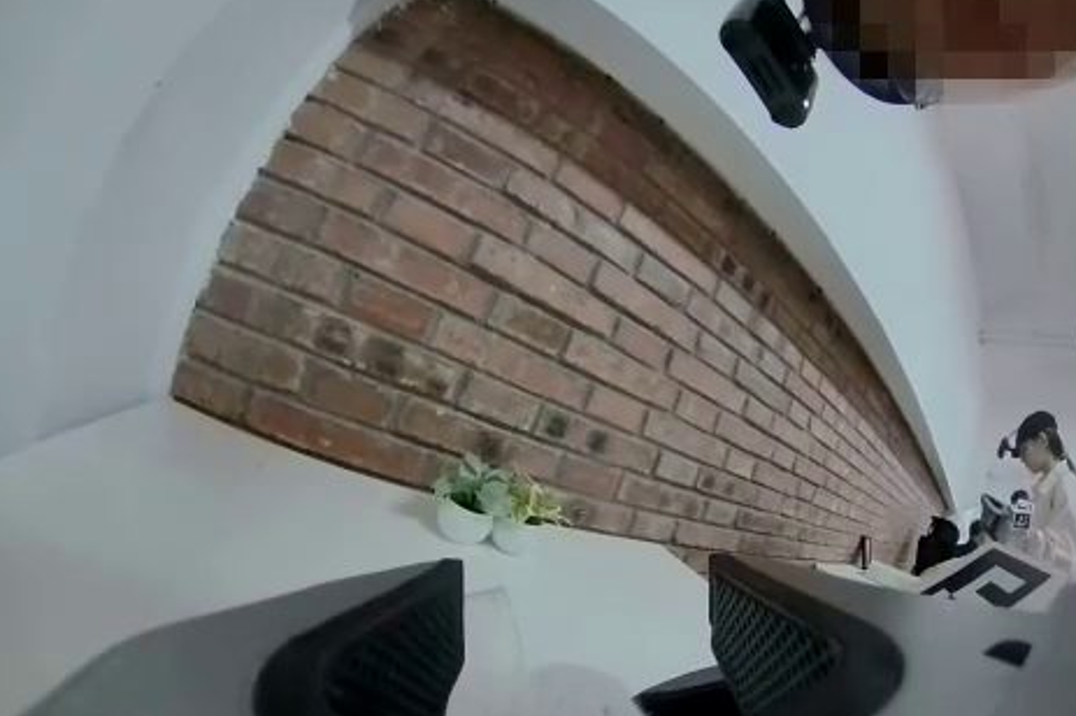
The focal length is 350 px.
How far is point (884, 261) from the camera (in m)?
0.707
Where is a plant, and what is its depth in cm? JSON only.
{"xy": [479, 487], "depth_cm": 35.5}
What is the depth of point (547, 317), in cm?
49.2
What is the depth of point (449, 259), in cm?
42.0
